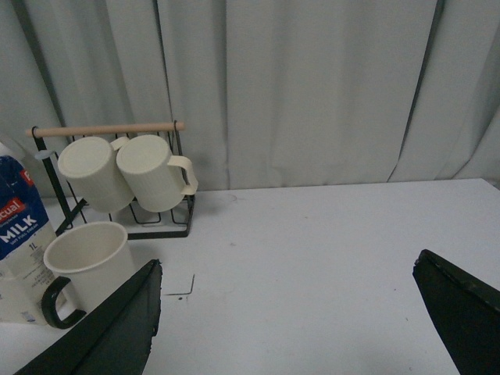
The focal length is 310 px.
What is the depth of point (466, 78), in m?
0.514
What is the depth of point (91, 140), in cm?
44.5
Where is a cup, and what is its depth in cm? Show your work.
Position in the image: (148, 166)
Edges: (138, 137), (177, 204)
Apparent span = sqrt((177 - 138)^2 + (204 - 137)^2) = 78 px
True span: about 11.7 cm
Distance = focal length * true span / apparent span = 310 * 11.7 / 78 = 46.5 cm
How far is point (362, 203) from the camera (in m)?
0.602
